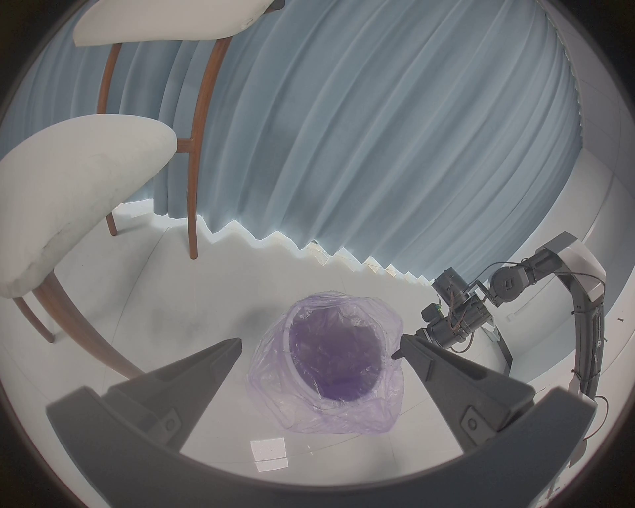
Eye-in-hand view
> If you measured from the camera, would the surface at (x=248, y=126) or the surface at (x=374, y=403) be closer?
surface at (x=374, y=403)
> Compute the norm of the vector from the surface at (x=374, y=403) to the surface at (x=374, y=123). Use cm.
73.2
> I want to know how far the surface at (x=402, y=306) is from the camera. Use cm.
92.6
